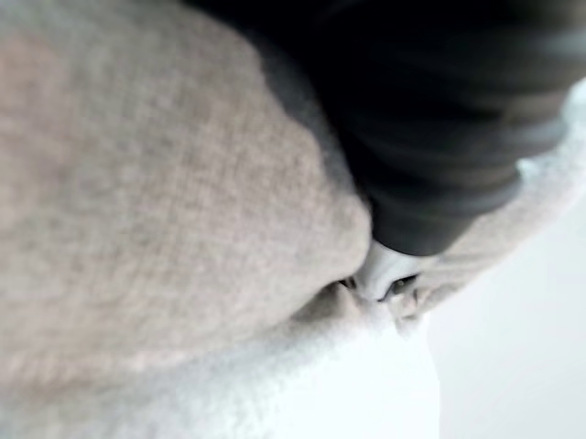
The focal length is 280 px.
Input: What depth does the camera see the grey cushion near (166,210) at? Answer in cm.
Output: 6.4
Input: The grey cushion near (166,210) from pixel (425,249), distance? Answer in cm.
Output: 6.7
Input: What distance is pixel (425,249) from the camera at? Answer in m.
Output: 0.075
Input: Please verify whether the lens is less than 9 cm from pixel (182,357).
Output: yep
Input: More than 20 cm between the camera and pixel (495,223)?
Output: nope
